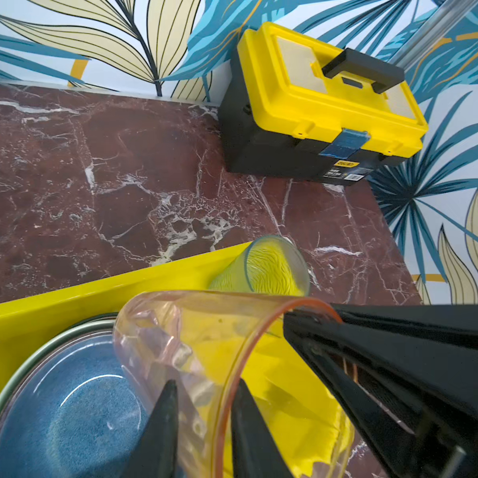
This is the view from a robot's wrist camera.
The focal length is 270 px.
Taken left-right from the claw, the blue bowl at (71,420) is located 0.115 m left.
In the gripper frame, the vertical correction needed to align with the blue bowl is 0.151 m down.
In camera coordinates, the blue bowl has a depth of 0.234 m.
